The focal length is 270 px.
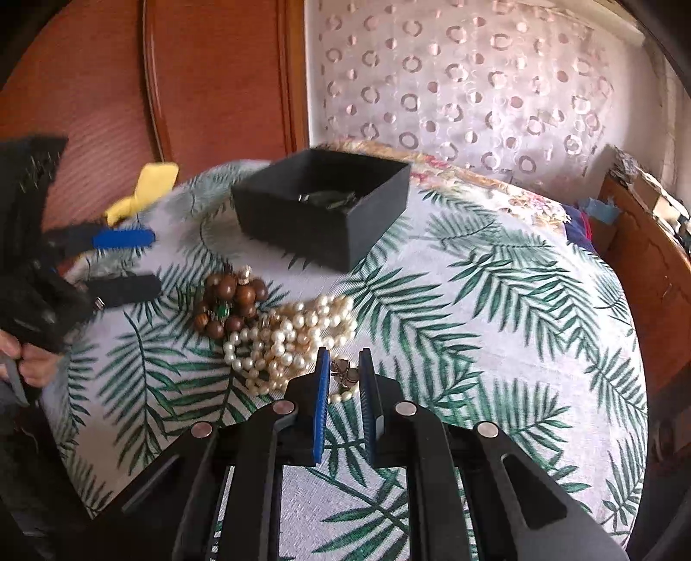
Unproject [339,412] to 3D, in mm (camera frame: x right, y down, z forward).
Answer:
(-3, 65, 133)

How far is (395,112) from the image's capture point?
1.677 meters

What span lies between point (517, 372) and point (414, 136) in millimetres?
2073

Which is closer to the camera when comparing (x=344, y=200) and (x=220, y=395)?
(x=220, y=395)

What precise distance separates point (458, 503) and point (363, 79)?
7.504 ft

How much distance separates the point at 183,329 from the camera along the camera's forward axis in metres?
0.171

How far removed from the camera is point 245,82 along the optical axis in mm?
815

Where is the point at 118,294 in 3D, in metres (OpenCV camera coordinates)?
(-0.117, 0.002, 0.101)

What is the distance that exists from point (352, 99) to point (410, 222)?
208.4 cm

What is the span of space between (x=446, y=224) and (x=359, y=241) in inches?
4.70

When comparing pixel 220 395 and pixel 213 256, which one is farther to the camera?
pixel 213 256

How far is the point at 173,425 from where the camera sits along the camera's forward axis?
0.120 meters

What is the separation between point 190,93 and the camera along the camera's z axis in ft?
2.087

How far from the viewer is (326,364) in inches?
4.14

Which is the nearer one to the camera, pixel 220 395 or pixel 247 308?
pixel 220 395

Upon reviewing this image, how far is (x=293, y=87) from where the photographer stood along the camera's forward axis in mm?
1046

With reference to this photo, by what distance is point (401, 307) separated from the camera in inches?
7.21

